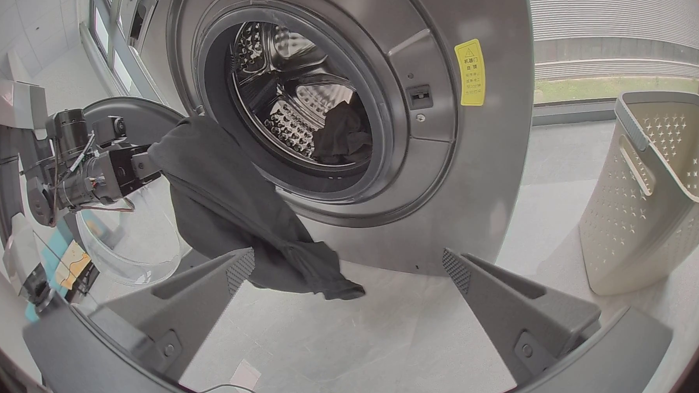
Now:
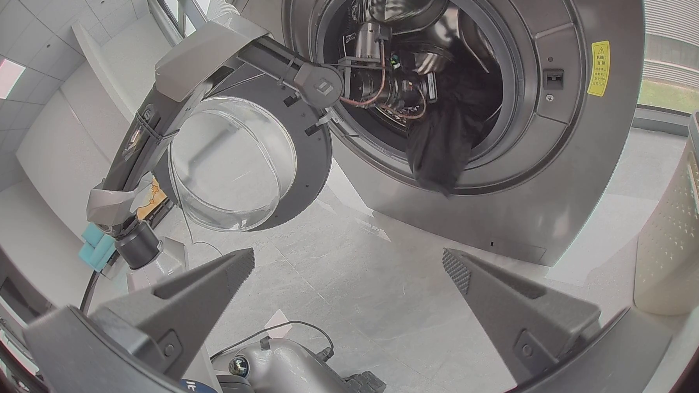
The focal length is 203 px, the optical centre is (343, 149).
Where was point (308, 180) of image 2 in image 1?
hidden
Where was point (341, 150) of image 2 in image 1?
hidden
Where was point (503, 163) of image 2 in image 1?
[395, 191]
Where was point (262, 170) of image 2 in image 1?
[160, 220]
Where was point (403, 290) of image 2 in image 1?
[338, 327]
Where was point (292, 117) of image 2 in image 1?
hidden
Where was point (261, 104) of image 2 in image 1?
hidden
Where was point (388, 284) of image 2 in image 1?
[323, 322]
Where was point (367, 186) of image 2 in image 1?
hidden
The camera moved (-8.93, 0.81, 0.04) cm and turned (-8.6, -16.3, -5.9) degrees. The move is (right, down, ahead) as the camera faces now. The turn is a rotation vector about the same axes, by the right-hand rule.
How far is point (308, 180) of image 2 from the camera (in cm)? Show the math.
In image 1: hidden, so can't triangulate
Depth ≈ 47.6 cm
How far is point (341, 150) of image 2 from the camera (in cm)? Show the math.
In image 1: hidden, so can't triangulate
Depth ≈ 52.5 cm
